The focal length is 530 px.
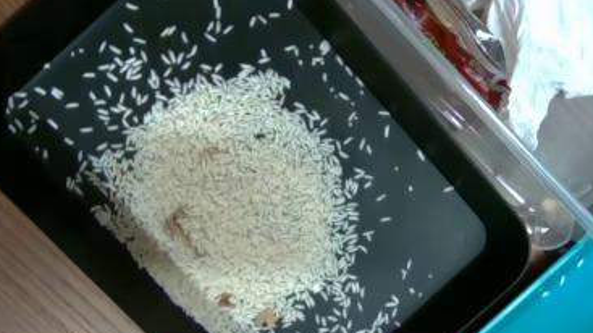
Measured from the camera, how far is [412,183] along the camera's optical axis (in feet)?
1.013

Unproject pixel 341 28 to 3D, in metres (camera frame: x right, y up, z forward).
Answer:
(0.026, 0.076, 0.296)

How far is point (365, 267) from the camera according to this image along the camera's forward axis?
1.020 ft

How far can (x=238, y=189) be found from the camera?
311 millimetres

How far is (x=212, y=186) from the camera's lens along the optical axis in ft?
1.022

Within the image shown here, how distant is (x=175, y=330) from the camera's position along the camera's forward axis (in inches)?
12.12

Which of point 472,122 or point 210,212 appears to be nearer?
point 472,122

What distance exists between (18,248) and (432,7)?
0.876ft

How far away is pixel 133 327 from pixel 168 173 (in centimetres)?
9.5

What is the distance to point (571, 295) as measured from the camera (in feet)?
1.010

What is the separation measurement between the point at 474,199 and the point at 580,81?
9.1 centimetres

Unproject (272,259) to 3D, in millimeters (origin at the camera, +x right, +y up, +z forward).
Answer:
(-14, -55, 312)

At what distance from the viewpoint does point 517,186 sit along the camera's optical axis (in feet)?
0.972

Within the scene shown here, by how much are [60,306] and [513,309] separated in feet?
0.890

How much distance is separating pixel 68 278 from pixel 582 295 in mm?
314

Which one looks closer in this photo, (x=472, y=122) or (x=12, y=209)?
(x=472, y=122)

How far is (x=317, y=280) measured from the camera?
0.311m

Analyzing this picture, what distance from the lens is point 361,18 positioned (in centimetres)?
29.0

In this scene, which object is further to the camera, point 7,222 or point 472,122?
point 7,222

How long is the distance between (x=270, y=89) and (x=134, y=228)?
0.369 feet

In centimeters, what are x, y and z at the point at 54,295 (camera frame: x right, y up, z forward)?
(-14.2, -7.6, 32.0)
